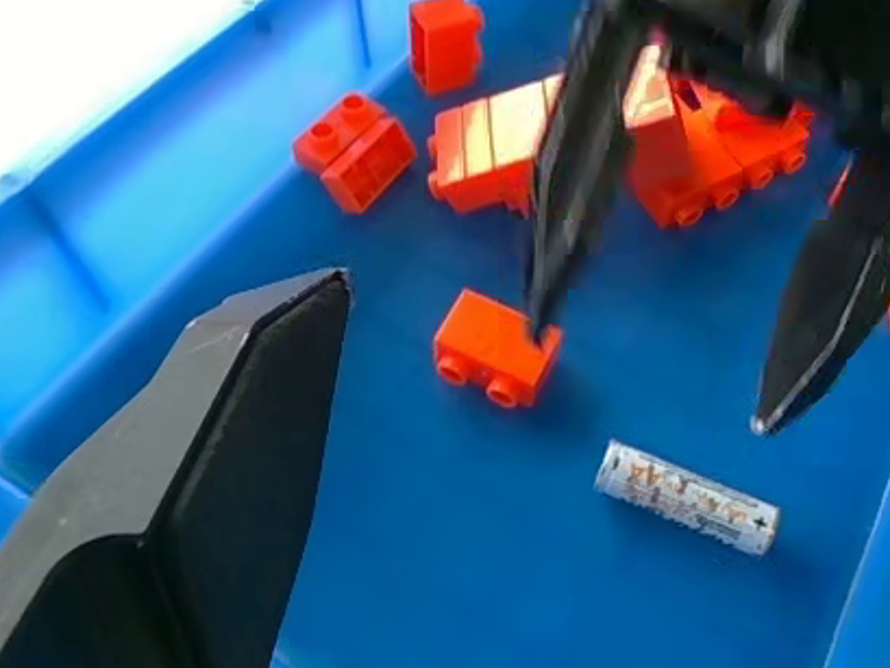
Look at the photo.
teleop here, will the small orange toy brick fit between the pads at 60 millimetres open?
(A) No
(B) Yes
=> B
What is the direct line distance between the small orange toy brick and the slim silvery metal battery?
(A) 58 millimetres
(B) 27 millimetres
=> A
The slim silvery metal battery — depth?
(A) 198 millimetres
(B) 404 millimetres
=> A
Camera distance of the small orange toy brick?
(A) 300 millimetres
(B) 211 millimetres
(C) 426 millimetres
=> B
